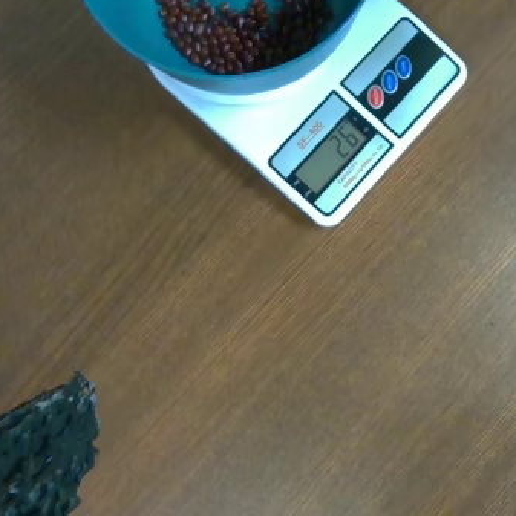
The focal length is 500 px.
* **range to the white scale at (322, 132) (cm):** 33
